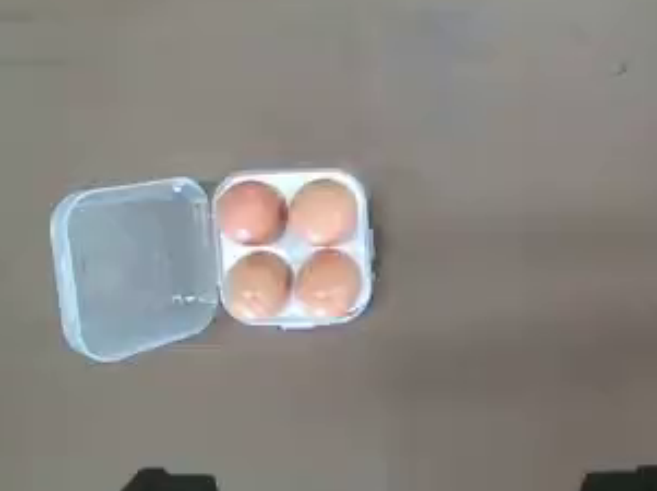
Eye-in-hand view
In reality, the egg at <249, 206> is forty millimetres wide.
